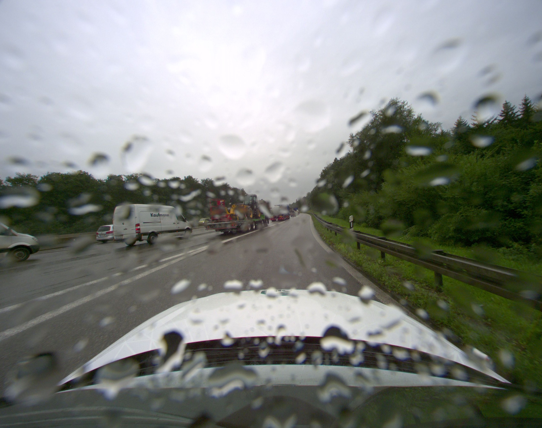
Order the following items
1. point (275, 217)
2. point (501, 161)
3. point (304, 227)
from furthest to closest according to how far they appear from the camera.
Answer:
point (275, 217)
point (304, 227)
point (501, 161)

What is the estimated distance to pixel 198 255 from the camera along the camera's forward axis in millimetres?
7401

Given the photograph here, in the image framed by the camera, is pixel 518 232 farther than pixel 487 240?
No

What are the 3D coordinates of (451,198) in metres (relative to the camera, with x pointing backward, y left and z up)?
(-9.15, -8.00, 0.63)

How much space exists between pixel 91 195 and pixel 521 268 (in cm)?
9826

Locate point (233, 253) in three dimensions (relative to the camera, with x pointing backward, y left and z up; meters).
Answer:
(-7.62, 1.55, -1.50)

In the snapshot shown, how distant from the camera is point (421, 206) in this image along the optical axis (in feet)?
35.8

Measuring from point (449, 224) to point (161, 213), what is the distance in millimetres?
16280

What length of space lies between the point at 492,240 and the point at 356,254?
20.8 ft

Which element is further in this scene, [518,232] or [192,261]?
[518,232]

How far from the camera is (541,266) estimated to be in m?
5.35

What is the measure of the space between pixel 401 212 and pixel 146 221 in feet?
53.1

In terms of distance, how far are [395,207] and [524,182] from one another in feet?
18.3

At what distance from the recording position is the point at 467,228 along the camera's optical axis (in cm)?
824

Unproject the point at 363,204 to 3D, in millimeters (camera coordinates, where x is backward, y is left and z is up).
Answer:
(-21811, -9552, 868)

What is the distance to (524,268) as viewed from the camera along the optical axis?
16.6 feet

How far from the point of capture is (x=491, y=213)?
301 inches

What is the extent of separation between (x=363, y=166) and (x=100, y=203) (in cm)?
8621

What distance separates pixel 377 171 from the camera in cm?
3026

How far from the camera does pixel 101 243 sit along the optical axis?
17755 mm

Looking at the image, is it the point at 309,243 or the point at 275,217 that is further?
the point at 275,217

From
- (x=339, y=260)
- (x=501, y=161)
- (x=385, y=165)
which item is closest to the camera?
(x=339, y=260)

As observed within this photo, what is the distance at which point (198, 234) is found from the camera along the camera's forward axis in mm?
17946
